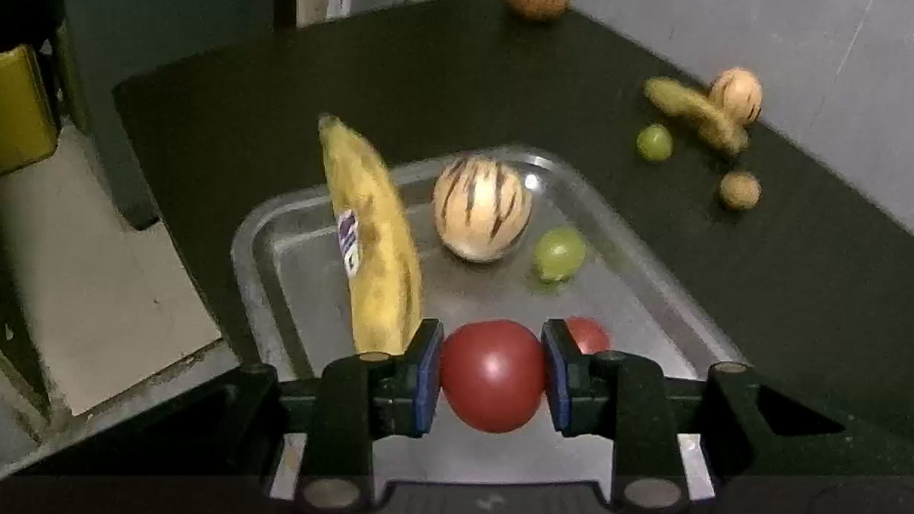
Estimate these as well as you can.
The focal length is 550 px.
Suppose one were moved onto the camera's line of sight to the other, both keeping their distances. Which of the large banana at pixel [376, 250] or the small banana at pixel [694, 112] would be blocked?
the small banana
With only the camera's flash lighting them and equally reflective surfaces, which should I tell someone will look dimmer, the red tomato at pixel [492, 374] or the green grape at pixel [558, 252]?
the green grape
If the hand sits mid-frame, which side of it, left or right, has more room to spare because of the small banana at pixel [694, 112]?
left
Starting at the tan fruit at pixel [740, 188] and applying the offset to the red tomato at pixel [492, 374] twice, on which side of the red tomato at pixel [492, 374] do you land, left or right?
left
Adding atmospheric haze in post, where far objects fade toward gray, which of the large banana at pixel [376, 250] or the small banana at pixel [694, 112] would fade more toward gray?
the small banana
Tap the tan fruit at pixel [740, 188] on its side farthest from the green grape at pixel [558, 252]. Does it scoot right or left as the camera sees it?
left
